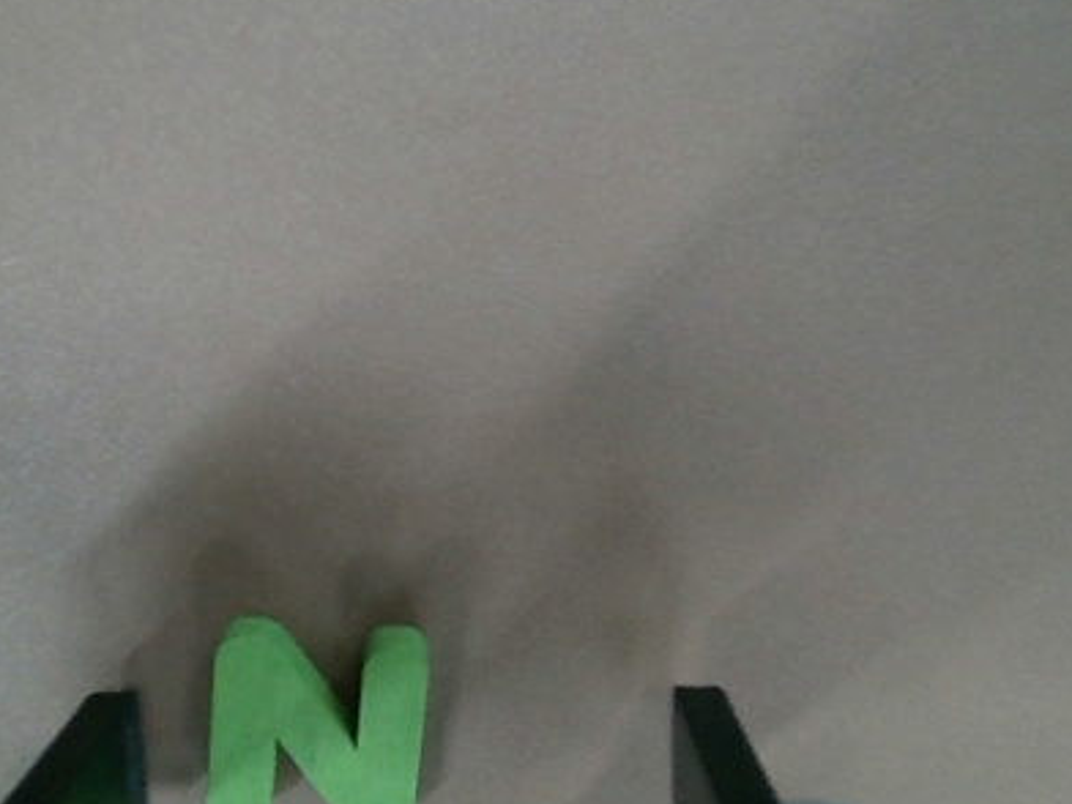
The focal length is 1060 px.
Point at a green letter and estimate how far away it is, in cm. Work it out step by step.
Pixel: (272, 698)
Edges: (211, 726), (421, 738)
Apparent span = √((421 - 211)² + (738 - 726)²) = 210 px
Physical span ≈ 2.9 cm
Distance = focal length · physical span / apparent span = 1060 · 2.9 / 210 = 14.6 cm
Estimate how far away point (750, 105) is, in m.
0.14
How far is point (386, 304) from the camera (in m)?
0.14
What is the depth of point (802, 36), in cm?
13.9
